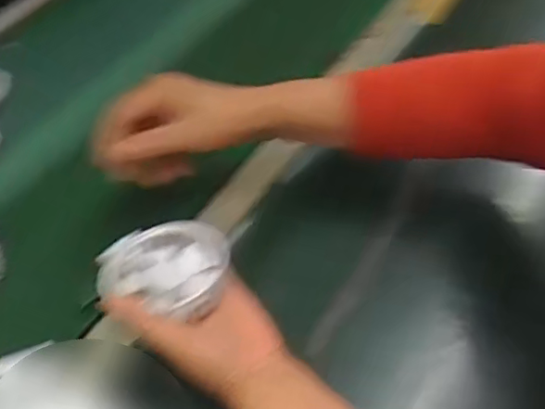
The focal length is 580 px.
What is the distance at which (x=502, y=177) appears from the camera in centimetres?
56.6

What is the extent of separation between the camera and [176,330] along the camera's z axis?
403 millimetres

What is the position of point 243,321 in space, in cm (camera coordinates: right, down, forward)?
(-2.2, 8.7, 43.4)

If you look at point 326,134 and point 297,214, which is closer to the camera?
point 326,134

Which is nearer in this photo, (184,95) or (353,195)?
(184,95)

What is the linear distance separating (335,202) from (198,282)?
0.249 m

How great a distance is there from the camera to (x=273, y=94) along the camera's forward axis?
1.486 ft

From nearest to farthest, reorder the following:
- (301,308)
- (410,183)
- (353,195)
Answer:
(410,183), (353,195), (301,308)

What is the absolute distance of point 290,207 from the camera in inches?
26.03

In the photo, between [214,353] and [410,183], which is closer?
[214,353]

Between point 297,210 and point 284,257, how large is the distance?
0.067 metres

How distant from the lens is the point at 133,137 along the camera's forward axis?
45.8 centimetres

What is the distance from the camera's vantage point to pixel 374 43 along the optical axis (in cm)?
64.8

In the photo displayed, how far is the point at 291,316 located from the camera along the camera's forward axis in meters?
0.709

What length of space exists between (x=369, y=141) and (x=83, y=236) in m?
0.374

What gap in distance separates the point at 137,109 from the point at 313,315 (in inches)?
14.25

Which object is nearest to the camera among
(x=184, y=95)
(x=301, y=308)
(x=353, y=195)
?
(x=184, y=95)

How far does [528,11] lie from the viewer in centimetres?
76.4

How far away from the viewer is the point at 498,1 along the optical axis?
2.493 feet

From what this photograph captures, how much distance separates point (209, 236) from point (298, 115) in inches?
4.77

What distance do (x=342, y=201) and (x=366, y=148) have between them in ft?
0.537

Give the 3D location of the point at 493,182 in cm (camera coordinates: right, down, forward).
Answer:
(21.7, -2.2, 57.0)

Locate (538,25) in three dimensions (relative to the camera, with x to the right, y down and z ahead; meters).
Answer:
(0.355, -0.238, 0.775)
